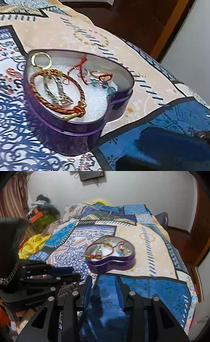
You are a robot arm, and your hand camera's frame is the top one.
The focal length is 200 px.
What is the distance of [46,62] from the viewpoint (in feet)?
0.603

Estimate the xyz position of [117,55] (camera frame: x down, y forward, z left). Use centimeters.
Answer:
(-4.0, 27.4, -1.8)

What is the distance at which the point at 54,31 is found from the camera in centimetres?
27.6

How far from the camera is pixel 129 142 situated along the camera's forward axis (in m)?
0.165

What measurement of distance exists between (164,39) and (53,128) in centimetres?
117.7

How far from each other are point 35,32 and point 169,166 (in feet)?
0.752

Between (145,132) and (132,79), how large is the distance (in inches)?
1.94

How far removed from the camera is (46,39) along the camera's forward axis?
9.96 inches

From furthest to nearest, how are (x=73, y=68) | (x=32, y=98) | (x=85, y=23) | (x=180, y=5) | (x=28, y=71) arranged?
(x=180, y=5) > (x=85, y=23) > (x=73, y=68) > (x=28, y=71) > (x=32, y=98)

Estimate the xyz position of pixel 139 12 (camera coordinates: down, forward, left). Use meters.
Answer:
(-0.731, 1.931, -0.379)

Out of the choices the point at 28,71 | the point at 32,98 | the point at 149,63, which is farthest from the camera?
the point at 149,63

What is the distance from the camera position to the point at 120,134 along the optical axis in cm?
16.9

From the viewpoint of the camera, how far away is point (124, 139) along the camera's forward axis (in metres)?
0.165

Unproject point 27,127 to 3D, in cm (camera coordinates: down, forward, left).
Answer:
(3.2, 14.6, 6.0)

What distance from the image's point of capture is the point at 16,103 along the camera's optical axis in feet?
0.536

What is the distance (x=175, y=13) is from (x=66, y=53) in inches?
42.33

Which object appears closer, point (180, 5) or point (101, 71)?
point (101, 71)

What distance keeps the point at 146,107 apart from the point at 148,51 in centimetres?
170.5

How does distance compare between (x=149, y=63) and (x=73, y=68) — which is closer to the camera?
(x=73, y=68)

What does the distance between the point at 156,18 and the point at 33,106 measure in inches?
74.00

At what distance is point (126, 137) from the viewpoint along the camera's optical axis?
168 millimetres

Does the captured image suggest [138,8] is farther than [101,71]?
Yes

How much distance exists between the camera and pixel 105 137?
0.535ft
